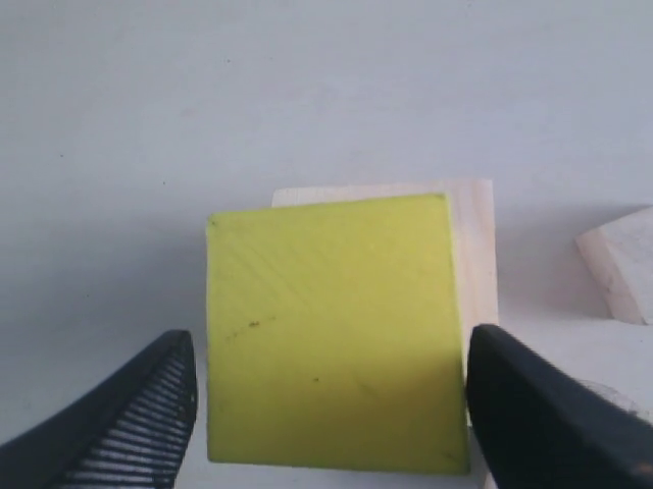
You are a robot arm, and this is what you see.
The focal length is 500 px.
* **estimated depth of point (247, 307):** 11cm
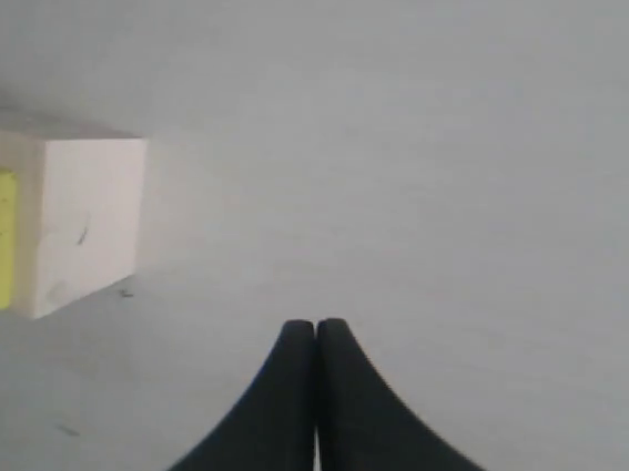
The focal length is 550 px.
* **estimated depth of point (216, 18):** 28cm
